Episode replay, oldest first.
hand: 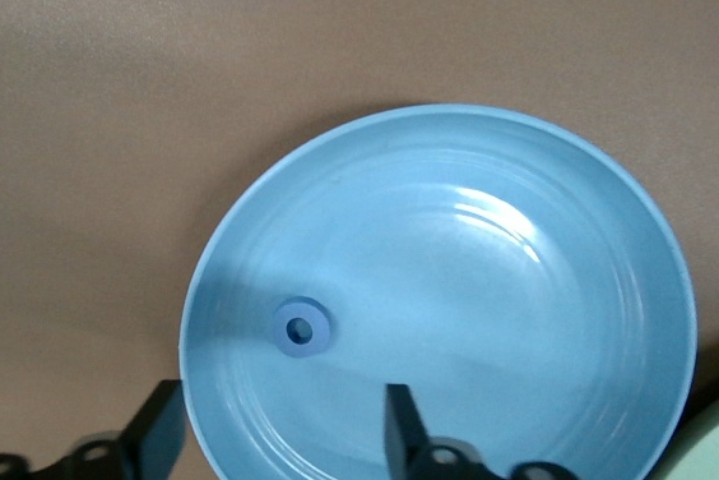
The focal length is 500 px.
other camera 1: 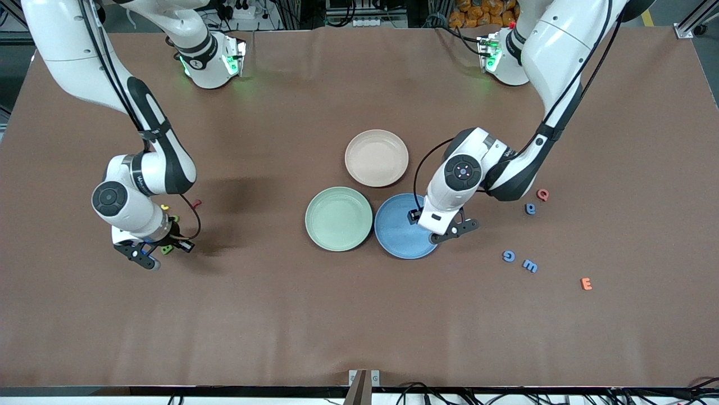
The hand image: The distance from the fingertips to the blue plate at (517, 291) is 0.108 m.
